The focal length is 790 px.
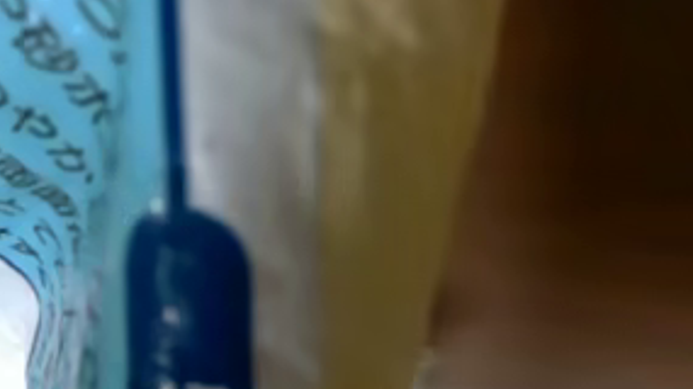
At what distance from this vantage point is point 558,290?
0.894ft

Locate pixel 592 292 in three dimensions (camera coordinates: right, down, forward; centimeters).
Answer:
(7.5, 3.2, 26.8)

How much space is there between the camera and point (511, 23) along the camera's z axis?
0.28m

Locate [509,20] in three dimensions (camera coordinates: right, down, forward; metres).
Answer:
(0.051, -0.056, 0.281)

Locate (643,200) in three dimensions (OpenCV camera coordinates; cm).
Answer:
(8.8, 0.3, 26.5)

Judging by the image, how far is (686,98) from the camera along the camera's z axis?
26.2 centimetres

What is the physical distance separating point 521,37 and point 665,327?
10.1 cm

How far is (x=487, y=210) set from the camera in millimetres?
281

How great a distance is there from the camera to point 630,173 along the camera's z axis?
0.27 metres

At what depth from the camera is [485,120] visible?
28.3 centimetres

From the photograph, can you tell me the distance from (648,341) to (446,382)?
0.208 feet

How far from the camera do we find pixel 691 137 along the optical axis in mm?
261

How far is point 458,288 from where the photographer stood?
0.28 meters

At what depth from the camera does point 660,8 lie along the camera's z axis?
0.27 metres
